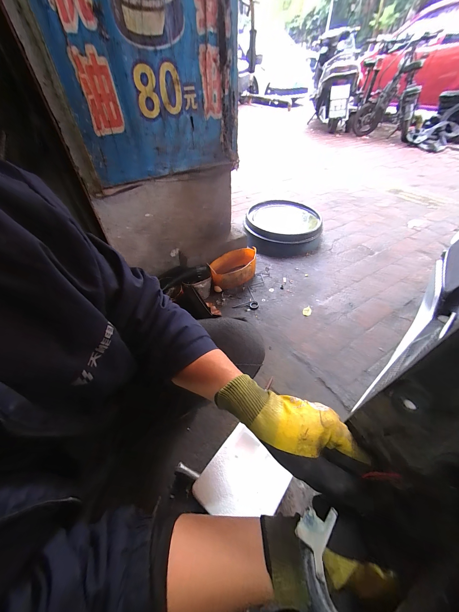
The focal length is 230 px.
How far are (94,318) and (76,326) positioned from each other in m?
0.02

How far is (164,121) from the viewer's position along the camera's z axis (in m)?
0.63

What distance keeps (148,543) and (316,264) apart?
3.671ft

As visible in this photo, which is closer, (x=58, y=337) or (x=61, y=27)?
(x=58, y=337)

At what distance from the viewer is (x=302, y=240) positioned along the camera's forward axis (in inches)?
43.95

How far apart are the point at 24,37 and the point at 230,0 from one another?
49.3 centimetres

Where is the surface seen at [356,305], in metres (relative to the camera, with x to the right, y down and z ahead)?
(0.525, -0.002, 0.937)

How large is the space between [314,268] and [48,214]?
108.3 centimetres

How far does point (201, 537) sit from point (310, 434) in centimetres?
16.8

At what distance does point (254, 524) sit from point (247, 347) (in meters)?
0.22

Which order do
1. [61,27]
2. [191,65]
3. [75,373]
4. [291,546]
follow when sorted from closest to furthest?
[75,373], [291,546], [61,27], [191,65]

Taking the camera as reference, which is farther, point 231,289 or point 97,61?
point 231,289

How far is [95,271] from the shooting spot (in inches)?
8.97

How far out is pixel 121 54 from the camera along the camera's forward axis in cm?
51.5

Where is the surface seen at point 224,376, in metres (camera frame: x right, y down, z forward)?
(-0.007, 0.096, 0.304)

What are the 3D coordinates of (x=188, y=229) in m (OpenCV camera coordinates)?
(-0.159, -0.297, 0.882)

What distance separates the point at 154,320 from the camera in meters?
0.33

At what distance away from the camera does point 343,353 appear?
0.79 meters

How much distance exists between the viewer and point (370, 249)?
1220mm

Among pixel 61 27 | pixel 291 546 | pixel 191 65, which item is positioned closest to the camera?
pixel 291 546

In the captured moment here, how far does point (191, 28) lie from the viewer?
1.854ft

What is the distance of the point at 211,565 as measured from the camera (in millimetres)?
228

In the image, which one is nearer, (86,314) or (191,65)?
(86,314)
